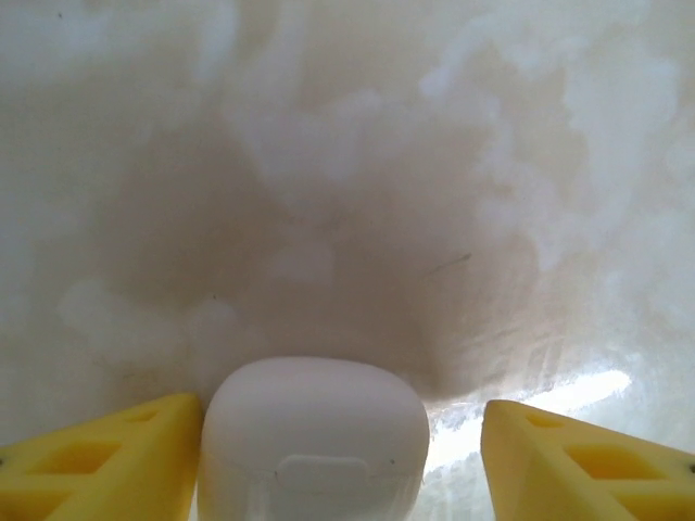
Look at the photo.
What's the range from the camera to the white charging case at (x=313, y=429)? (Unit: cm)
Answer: Somewhere near 7.3 centimetres.
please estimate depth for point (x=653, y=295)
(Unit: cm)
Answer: Somewhere near 10.4 centimetres.
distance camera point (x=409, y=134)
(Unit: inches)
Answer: I'd estimate 3.5 inches.
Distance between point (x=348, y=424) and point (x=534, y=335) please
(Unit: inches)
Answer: Approximately 2.1 inches.
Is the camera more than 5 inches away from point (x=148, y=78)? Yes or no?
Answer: No
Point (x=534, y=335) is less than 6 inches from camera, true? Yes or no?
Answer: Yes
